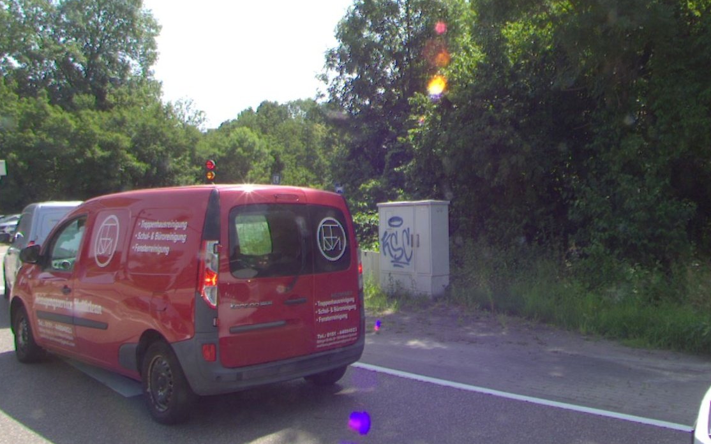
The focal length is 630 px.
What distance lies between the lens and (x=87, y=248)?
5924 mm

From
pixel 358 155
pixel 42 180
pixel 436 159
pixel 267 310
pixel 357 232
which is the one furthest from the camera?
pixel 42 180

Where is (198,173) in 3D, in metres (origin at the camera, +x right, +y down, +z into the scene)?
(-15.18, -4.55, 62.19)

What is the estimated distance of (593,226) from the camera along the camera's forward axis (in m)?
11.0

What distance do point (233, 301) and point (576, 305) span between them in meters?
6.19

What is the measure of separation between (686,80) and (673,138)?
3.23ft

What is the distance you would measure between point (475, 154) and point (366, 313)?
280 inches

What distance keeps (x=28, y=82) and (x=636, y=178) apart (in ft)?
207

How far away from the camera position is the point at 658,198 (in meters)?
10.1

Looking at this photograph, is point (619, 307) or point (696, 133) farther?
point (696, 133)

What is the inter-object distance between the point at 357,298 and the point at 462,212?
8.69 m

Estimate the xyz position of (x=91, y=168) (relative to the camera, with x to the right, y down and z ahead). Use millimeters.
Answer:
(-20874, -4106, 51165)

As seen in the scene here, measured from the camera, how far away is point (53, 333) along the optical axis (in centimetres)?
639

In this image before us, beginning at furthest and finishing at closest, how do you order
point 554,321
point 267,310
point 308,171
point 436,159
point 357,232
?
point 308,171
point 436,159
point 554,321
point 357,232
point 267,310

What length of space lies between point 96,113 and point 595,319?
53.8 meters

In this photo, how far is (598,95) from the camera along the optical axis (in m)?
11.7

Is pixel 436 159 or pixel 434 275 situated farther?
pixel 436 159

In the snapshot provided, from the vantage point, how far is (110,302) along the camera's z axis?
5407mm

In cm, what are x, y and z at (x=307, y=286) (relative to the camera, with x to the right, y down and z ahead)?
(-37, 50, 502)

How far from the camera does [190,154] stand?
61.3m

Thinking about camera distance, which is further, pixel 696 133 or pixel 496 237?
pixel 496 237

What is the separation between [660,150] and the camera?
35.1 ft

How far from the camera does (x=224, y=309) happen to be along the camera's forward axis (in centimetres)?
455
